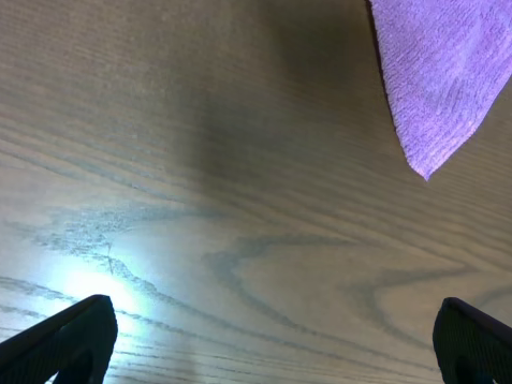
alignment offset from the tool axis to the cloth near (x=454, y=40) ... 0.146 meters right / 0.060 meters up.
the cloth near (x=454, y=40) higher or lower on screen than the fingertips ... Higher.
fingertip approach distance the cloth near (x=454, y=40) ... 0.231 meters.
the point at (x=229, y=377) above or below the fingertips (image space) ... Below.
